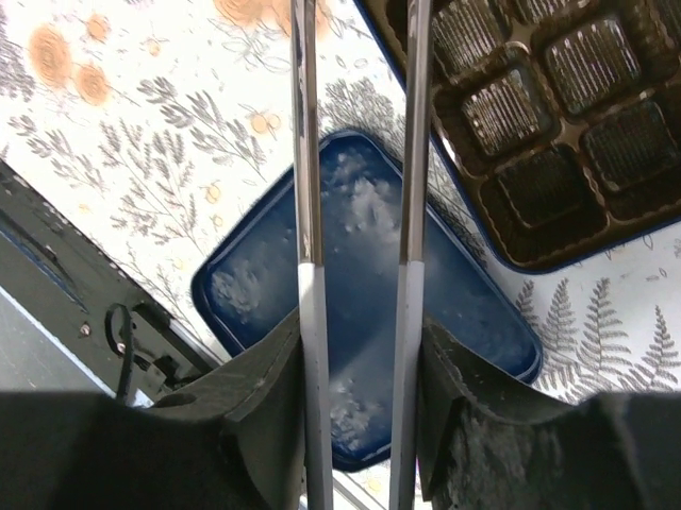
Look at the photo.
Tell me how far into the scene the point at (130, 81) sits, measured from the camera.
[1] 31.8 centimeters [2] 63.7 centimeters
[1]
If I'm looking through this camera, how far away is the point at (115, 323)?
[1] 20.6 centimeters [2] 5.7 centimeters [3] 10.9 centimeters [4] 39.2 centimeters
[4]
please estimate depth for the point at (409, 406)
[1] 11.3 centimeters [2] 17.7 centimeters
[1]
